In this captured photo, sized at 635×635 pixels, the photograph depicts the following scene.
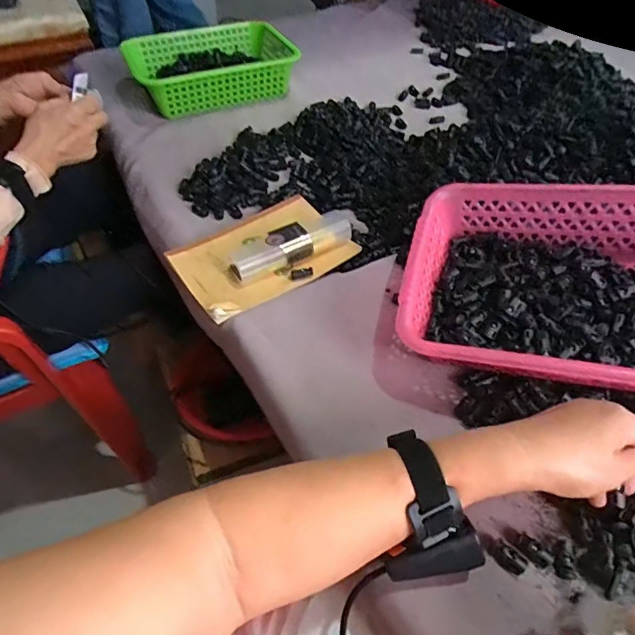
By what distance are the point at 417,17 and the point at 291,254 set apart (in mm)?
987

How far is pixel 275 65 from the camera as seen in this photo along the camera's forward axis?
0.869 meters

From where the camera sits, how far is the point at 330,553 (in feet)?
0.994

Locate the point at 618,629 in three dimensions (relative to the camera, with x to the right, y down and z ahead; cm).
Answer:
(18.1, 18.8, 28.5)

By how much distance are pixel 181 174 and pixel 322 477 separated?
56.6 centimetres

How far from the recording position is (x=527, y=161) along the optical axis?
61.7 cm

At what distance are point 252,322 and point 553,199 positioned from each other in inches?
13.62

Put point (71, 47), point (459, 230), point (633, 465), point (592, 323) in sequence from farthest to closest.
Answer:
point (71, 47) > point (459, 230) > point (592, 323) > point (633, 465)

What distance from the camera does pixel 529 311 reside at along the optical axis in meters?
0.453

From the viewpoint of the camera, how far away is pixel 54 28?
1.250 meters

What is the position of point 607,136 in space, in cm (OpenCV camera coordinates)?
(36.8, -23.0, 60.2)

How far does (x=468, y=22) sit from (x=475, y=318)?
3.328ft

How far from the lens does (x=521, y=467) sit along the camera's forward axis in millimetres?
313

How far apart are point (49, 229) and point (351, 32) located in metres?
0.870

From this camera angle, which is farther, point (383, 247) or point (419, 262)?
point (383, 247)

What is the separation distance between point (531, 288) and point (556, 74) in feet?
2.019

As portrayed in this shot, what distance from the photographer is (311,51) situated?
109.2cm

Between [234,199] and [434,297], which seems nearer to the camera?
[434,297]

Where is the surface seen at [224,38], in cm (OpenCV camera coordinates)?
(-18.7, -56.0, 95.2)

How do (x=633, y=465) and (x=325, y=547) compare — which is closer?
(x=325, y=547)

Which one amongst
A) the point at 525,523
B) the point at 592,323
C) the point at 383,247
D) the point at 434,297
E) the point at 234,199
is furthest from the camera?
the point at 234,199

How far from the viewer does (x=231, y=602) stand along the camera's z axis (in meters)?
0.279

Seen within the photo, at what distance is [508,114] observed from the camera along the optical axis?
0.716m
